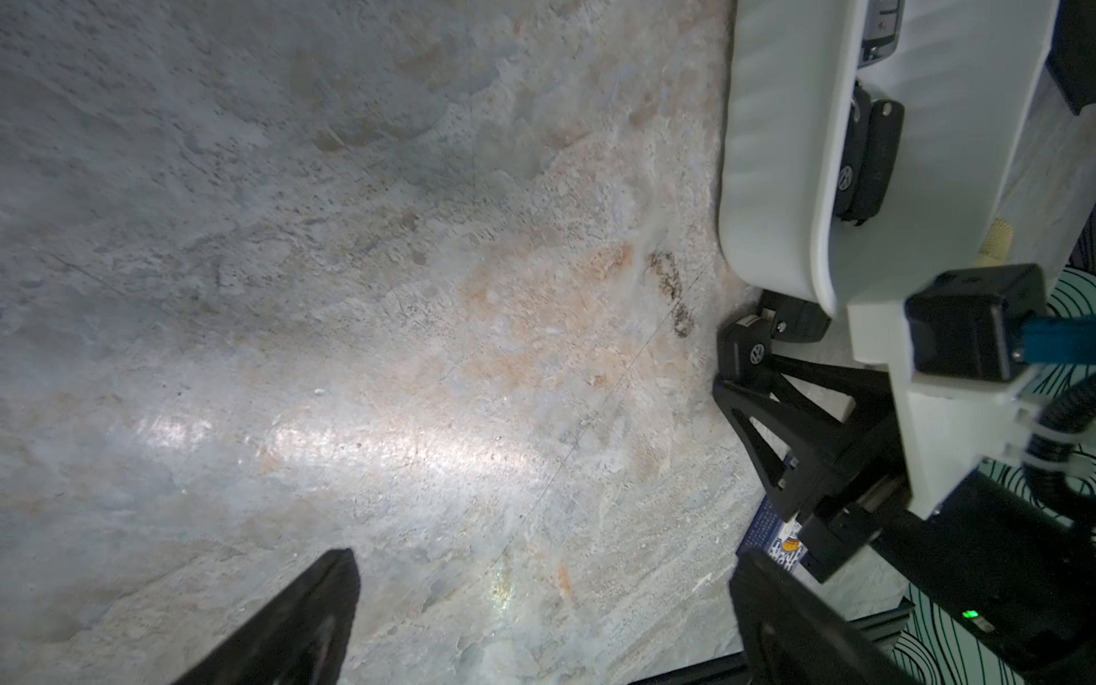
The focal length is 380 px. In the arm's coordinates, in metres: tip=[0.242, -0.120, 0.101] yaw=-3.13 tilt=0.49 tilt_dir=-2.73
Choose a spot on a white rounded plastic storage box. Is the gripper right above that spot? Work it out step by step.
White rounded plastic storage box: at (960, 72)
Spot straight below the gripper: (452, 411)
Error right in the image ~ 0.286 m
Error up in the image ~ 0.153 m
Image right, in the arm's axes = (cos(yaw), sin(yaw)) = (cos(-3.13), sin(-3.13)) = (-1.000, -0.012)
Image up, in the arm's axes = (-sin(yaw), cos(yaw)) = (0.012, -1.000)
Move = error right * image right + error up * image up = 0.286 * (-1.000, -0.012) + 0.153 * (0.012, -1.000) = (-0.284, -0.156) m
Target = tip + move = (0.242, -0.120) + (-0.284, -0.156) = (-0.042, -0.276) m
Distance to move = sqrt((-0.284)**2 + (-0.156)**2) = 0.324 m
Lined up (within 0.02 m)? 0.324 >= 0.02, so no
